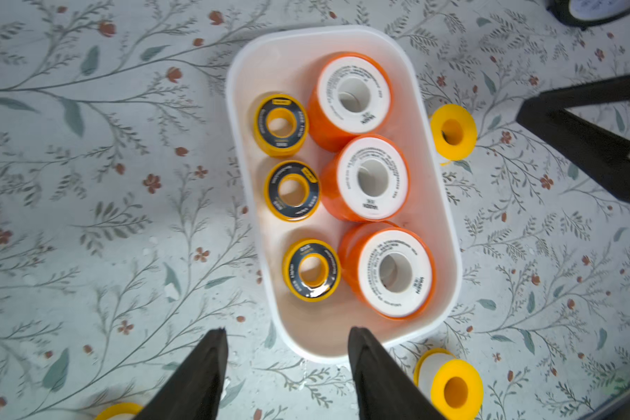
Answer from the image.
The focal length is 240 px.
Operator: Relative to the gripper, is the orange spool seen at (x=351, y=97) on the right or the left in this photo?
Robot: Right.
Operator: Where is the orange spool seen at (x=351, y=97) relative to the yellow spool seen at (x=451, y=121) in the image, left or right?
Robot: Left.
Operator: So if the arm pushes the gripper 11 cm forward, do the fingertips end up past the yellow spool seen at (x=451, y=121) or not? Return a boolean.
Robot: False
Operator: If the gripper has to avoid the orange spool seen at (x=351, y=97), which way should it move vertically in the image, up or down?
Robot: Down.
